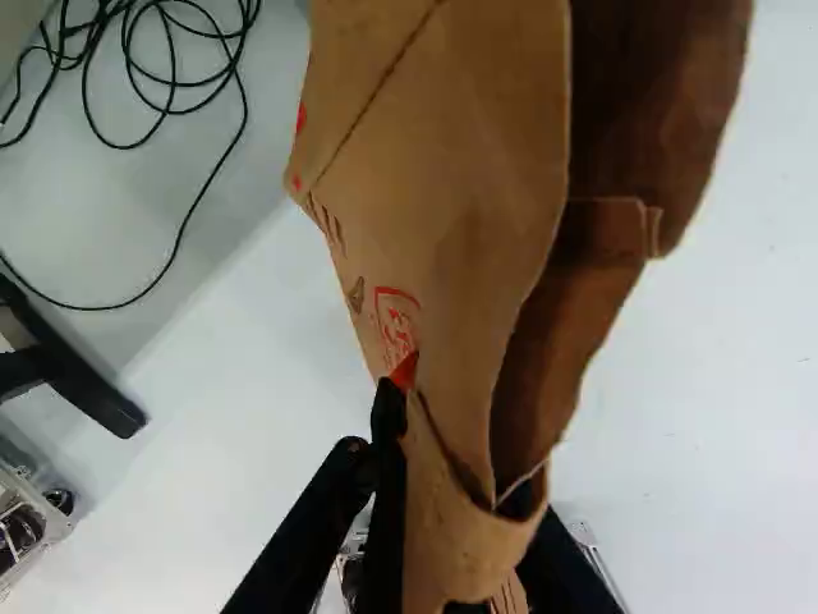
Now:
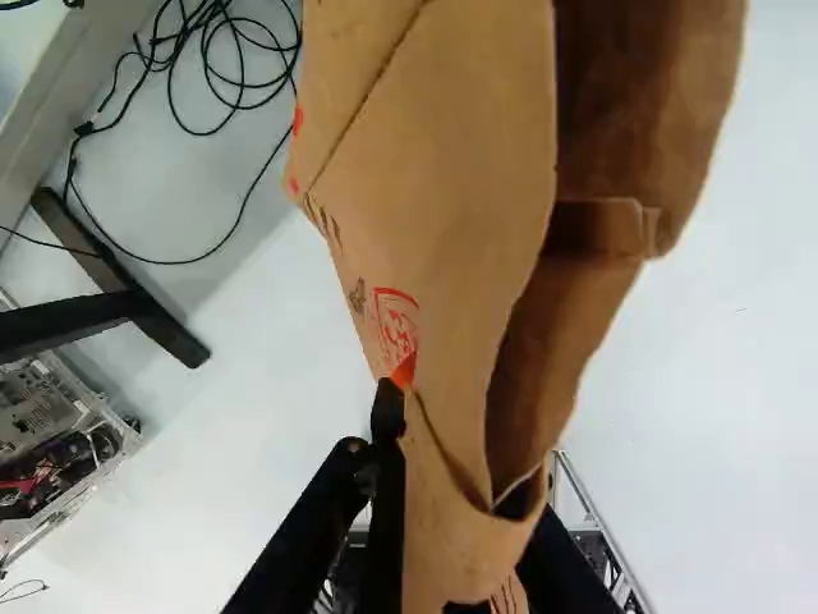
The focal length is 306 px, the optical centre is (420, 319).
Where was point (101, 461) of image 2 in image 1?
[23, 549]
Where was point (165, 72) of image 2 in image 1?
[78, 70]
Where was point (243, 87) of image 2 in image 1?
[175, 86]
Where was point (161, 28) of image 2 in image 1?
[72, 16]
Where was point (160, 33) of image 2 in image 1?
[70, 22]
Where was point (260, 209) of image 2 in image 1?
[201, 241]
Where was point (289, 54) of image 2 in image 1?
[233, 42]
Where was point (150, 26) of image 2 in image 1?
[57, 13]
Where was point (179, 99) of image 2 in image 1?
[96, 103]
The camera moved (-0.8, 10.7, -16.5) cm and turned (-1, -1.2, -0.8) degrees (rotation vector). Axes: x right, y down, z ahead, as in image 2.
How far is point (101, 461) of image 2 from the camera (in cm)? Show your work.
Match in image 1: (23, 549)
Lens distortion: too large to triangulate
Depth by eye: about 80.4 cm
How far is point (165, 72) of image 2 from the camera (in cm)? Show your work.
Match in image 1: (78, 70)
Lens distortion: too large to triangulate
Depth by eye: about 68.3 cm
